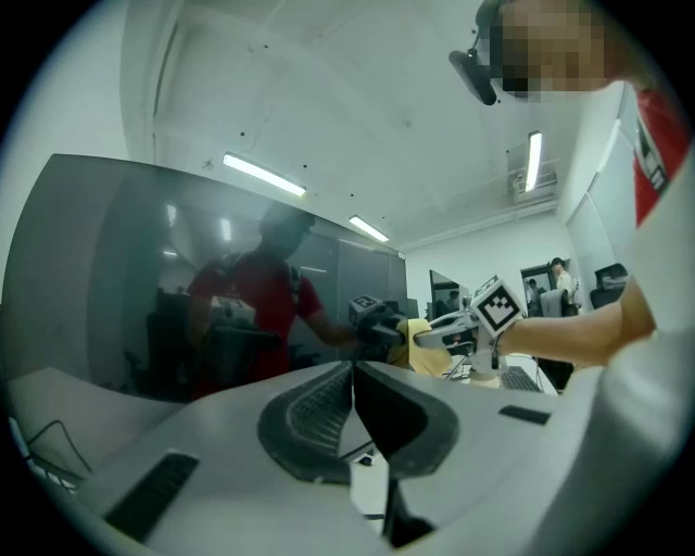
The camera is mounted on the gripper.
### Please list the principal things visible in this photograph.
Dark screen, grippers, yellow cloth, keyboard, ceiling lights, people

### Of the spot at pixel column 231, row 253 and the cloth at column 428, row 359, which is a longer way from the camera?
cloth at column 428, row 359

### I'd like to know the distance between the cloth at column 428, row 359 and the spot at pixel column 239, row 200. Answer in metres.
0.396

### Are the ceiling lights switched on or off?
Switched on

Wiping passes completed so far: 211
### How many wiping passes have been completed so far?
211 wiping passes

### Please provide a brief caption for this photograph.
Wiping a dark screen with a hand-held gripper

### If I'm looking through this camera, how far away is the spot at pixel column 454, row 142? Answer in metres.
1.857

